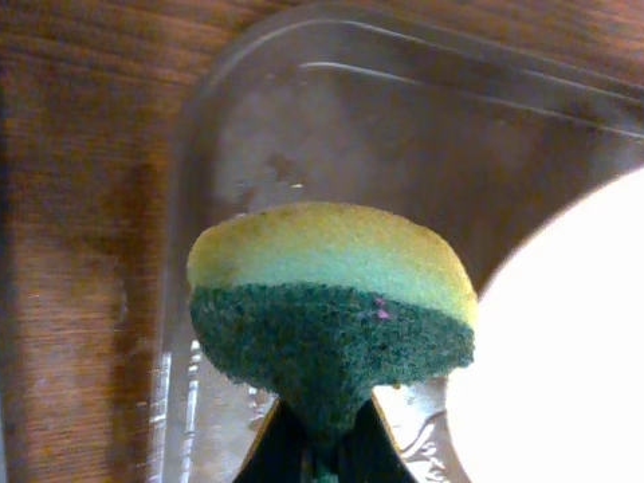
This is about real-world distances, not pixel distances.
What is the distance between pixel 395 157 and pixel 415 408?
11.6 cm

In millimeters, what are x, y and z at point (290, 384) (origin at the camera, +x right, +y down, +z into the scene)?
(-5, 25, 75)

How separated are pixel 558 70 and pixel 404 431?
0.166 metres

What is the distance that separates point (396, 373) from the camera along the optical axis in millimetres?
76

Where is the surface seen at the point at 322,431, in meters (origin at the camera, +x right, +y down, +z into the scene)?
(0.000, 0.032, 0.073)

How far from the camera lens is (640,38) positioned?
17.3cm

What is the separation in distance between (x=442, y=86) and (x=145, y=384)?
0.485 feet

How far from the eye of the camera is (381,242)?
3.03 inches

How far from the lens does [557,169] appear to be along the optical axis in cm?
18.1

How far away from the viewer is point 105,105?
0.122 metres

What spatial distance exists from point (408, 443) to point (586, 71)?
0.178m

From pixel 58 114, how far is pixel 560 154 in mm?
181

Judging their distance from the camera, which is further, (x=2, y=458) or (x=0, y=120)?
(x=2, y=458)

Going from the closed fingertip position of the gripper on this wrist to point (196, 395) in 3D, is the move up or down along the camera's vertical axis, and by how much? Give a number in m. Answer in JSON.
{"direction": "down", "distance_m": 0.023}

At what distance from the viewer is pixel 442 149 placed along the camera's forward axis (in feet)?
0.526

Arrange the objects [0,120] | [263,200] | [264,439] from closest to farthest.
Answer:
[264,439]
[0,120]
[263,200]

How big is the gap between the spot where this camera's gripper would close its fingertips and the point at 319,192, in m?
0.075

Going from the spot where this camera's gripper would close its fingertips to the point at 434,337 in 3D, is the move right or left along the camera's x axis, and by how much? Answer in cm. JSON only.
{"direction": "right", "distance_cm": 1.9}

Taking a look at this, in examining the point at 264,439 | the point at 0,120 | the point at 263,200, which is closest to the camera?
the point at 264,439

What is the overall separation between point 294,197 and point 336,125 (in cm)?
2.8

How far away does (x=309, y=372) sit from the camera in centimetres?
7.3

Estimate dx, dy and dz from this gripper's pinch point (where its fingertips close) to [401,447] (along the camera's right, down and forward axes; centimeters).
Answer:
(3.7, 6.3, 10.8)

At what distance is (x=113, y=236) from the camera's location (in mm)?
134

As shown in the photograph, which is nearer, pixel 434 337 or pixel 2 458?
pixel 434 337

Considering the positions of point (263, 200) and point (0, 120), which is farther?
point (263, 200)

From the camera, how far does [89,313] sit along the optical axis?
13.9 centimetres

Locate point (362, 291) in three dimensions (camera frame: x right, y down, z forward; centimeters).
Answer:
(0.7, 0.8, 7.1)
